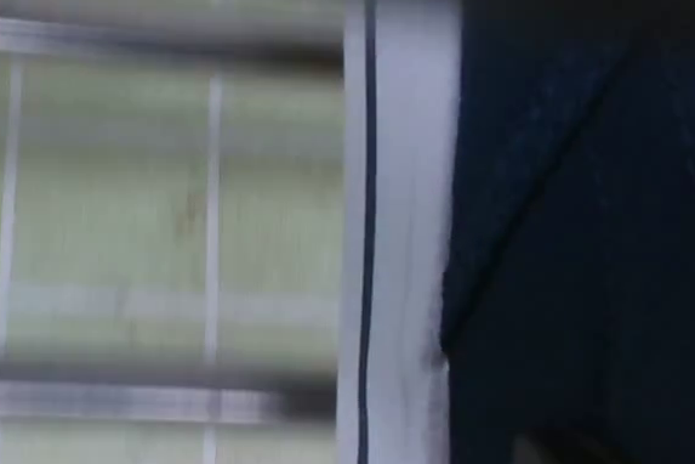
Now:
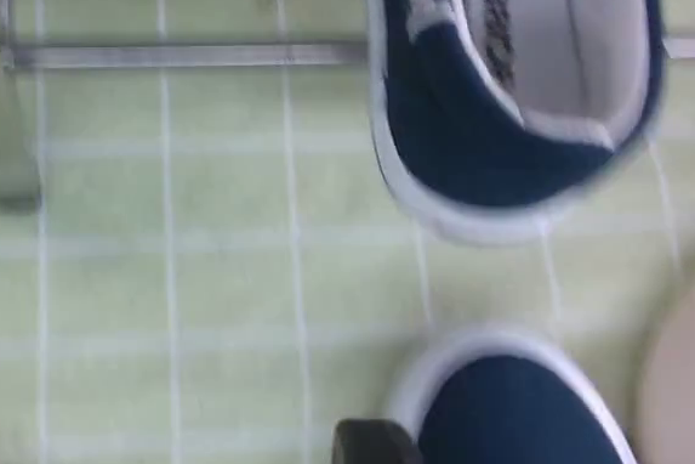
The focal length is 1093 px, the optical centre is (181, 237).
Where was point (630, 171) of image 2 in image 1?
out of view
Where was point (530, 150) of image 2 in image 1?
out of view
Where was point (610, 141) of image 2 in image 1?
out of view
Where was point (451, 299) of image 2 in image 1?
out of view
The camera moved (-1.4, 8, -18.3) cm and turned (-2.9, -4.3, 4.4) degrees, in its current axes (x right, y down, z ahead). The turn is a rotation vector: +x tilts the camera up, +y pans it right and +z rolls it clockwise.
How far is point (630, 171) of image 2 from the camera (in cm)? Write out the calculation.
In image 1: out of view, so can't triangulate
Estimated depth ≈ 43.7 cm
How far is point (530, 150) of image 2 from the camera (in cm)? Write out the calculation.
In image 1: out of view, so can't triangulate
Estimated depth ≈ 28.5 cm
